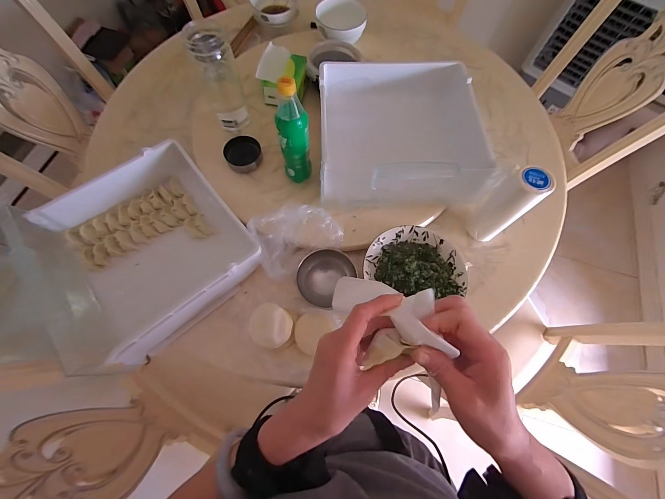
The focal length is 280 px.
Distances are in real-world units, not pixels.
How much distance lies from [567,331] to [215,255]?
1.005 metres

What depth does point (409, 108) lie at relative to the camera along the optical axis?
74.1cm

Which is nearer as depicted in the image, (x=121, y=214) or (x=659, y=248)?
(x=121, y=214)

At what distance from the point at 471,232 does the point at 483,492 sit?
52.1 cm

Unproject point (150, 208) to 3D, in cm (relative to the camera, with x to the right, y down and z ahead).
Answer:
(-43.0, -9.6, 67.0)

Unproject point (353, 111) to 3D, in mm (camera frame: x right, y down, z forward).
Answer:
(54, -347, 716)

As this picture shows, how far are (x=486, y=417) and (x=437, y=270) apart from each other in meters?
0.384

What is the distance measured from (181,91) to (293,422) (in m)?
0.958

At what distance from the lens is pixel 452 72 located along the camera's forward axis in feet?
2.269

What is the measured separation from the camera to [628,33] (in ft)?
3.519

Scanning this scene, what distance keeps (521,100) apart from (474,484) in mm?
952

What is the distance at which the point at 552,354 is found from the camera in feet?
2.650

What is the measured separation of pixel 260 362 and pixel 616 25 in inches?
67.77

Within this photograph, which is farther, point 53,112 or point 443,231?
point 53,112

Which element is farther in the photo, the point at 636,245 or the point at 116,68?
the point at 116,68

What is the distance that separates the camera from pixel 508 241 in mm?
663

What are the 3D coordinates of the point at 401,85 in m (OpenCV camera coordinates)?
(0.175, -0.415, 0.721)

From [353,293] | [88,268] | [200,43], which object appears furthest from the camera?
[88,268]

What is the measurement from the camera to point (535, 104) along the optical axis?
81.1 cm

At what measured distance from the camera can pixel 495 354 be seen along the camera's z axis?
22.6 centimetres

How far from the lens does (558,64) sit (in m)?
1.013

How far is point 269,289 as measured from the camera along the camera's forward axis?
1.995ft

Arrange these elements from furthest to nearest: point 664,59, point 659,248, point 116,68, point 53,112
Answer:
point 116,68, point 659,248, point 53,112, point 664,59
